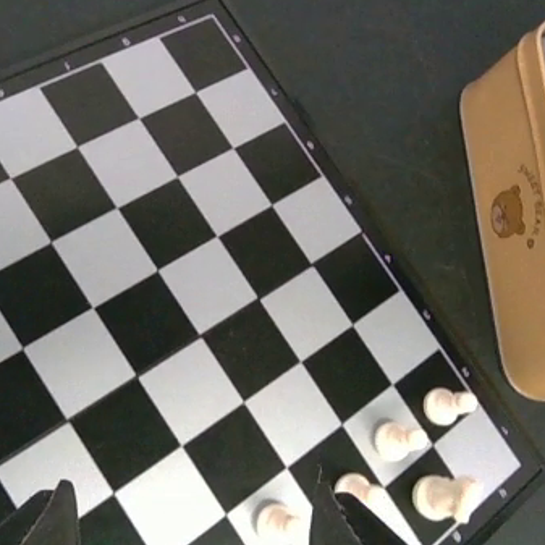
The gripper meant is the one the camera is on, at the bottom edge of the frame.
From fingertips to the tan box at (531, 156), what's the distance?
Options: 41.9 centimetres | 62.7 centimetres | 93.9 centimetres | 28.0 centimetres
28.0 centimetres
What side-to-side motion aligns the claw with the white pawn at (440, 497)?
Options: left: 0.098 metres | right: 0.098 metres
right: 0.098 metres
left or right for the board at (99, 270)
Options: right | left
left
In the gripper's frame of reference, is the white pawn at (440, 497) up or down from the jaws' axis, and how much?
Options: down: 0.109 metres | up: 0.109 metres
down: 0.109 metres
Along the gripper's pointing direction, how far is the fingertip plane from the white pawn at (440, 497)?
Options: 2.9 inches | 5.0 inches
5.0 inches
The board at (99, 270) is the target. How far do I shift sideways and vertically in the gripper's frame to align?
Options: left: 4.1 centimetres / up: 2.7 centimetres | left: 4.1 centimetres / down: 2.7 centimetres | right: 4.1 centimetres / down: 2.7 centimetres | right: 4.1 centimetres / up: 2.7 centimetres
left: 4.1 centimetres / down: 2.7 centimetres
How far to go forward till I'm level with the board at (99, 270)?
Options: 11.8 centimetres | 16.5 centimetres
16.5 centimetres
